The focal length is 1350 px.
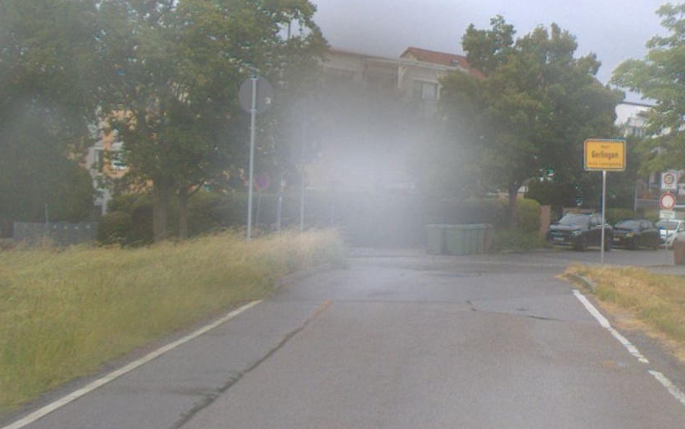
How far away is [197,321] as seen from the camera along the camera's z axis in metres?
16.6

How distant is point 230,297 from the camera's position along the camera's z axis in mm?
18618

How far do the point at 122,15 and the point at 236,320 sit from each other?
2359 centimetres

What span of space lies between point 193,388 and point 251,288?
8714 mm

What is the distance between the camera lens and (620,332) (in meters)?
14.8

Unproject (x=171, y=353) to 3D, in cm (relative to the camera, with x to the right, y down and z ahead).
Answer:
(-159, 124, 1314)

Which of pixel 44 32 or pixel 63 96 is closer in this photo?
pixel 44 32

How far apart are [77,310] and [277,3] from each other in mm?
24491

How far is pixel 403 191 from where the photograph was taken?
213ft

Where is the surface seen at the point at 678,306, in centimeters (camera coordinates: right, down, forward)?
(435, 114, 1726)

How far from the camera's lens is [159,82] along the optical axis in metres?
37.2

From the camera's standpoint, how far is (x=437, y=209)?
56.1m

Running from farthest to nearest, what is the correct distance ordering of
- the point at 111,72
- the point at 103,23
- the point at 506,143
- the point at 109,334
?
the point at 506,143
the point at 111,72
the point at 103,23
the point at 109,334

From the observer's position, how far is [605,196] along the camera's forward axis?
70909 mm

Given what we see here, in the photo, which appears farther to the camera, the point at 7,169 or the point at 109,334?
the point at 7,169

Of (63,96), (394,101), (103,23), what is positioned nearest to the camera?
(103,23)

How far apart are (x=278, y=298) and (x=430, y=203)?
1438 inches

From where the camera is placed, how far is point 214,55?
37543 millimetres

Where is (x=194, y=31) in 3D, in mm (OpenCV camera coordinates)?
(-3830, -4576, 36332)

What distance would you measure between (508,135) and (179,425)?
142 ft

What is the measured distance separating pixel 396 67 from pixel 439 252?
20.4 meters

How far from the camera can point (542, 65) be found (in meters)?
54.3

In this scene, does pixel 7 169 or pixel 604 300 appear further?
pixel 7 169
